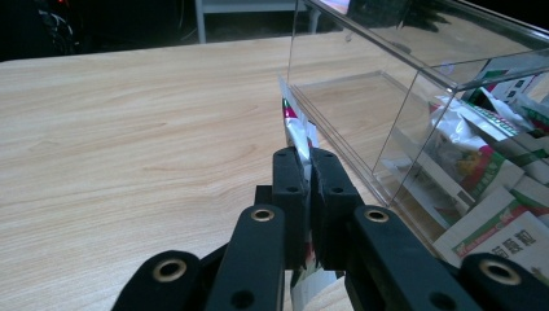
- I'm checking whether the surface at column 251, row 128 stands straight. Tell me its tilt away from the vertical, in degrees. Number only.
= 90
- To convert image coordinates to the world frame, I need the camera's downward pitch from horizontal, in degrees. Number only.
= 44
